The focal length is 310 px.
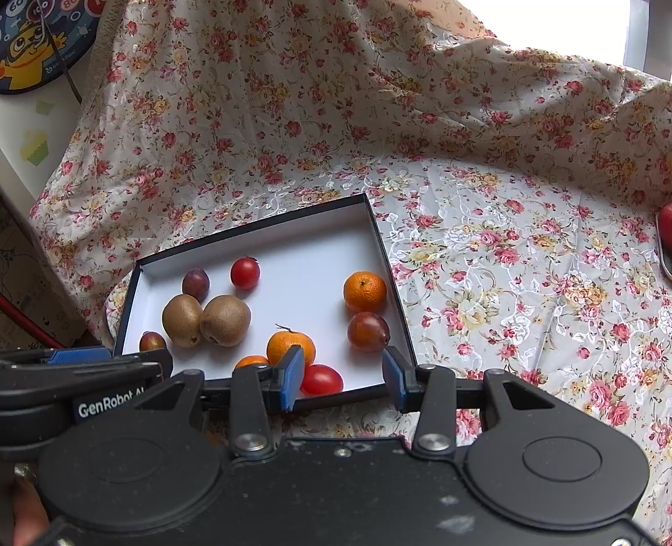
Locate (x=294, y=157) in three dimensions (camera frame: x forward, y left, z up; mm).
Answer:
(481, 82, 191)

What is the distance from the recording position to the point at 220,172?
476mm

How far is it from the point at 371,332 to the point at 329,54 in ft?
1.35

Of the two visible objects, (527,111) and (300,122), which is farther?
(300,122)

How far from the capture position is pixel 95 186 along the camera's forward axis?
35.0 cm

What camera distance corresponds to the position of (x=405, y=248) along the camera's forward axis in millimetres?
346

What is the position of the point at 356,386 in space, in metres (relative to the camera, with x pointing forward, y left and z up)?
(0.259, -0.010, -0.096)

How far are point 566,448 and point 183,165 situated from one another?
0.56m

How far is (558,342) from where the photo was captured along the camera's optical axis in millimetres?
242

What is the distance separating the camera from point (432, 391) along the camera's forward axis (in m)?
0.08

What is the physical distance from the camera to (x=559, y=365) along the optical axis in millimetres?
229

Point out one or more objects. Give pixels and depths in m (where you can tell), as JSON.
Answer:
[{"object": "flowered cloth", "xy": [503, 260], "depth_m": 0.311}, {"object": "oval tomato", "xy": [321, 379], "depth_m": 0.244}, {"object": "white floor", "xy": [302, 302], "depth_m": 0.321}, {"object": "plate", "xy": [663, 260]}]

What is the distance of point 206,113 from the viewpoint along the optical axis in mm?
430

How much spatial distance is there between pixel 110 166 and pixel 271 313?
1.152 ft

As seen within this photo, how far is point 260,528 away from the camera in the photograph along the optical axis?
1.38 inches

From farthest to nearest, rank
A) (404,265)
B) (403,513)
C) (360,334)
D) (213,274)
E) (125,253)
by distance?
(125,253) → (213,274) → (404,265) → (360,334) → (403,513)

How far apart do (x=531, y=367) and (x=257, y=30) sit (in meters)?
0.56

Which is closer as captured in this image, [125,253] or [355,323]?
[355,323]
